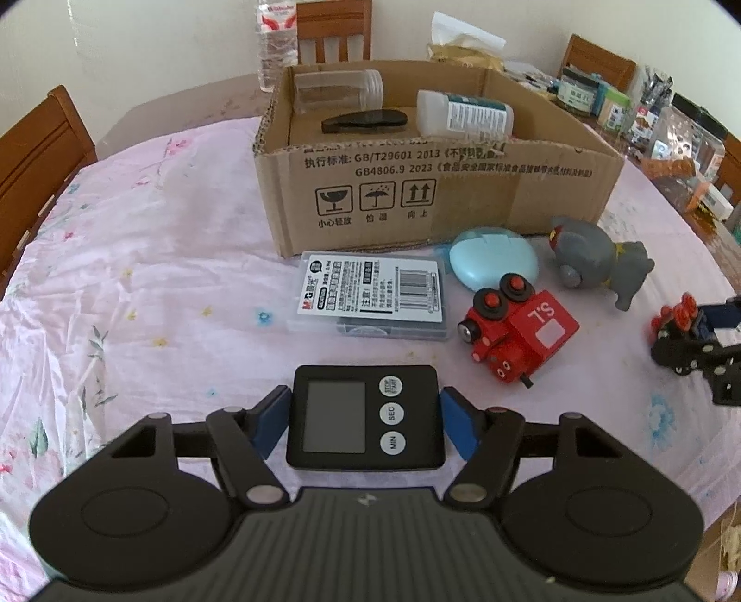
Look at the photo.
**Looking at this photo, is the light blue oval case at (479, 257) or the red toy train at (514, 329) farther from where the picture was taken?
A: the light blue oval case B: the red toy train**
A

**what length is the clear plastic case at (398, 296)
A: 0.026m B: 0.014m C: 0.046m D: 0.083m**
D

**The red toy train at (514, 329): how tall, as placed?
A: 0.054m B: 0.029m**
B

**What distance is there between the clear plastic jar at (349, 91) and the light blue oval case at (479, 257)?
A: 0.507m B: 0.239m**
B

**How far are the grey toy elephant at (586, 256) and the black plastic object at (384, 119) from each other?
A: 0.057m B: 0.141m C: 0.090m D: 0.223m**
D

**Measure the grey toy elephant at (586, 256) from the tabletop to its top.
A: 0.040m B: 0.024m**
A

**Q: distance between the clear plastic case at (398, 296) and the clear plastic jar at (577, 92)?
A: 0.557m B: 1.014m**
A

